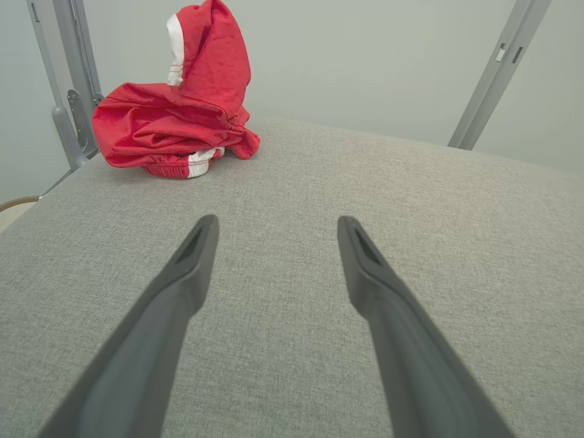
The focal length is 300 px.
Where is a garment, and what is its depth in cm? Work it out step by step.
Pixel: (166, 125)
Opposite edges: (92, 124), (250, 72)
Apparent span = √((250 − 92)² + (124 − 72)²) = 166 px
Actual span ≈ 17.1 cm
Depth = focal length × actual span / apparent span = 300 × 17.1 / 166 = 30.9 cm
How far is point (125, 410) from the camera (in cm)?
5.4
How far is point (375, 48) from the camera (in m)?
0.677
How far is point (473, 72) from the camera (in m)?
0.677
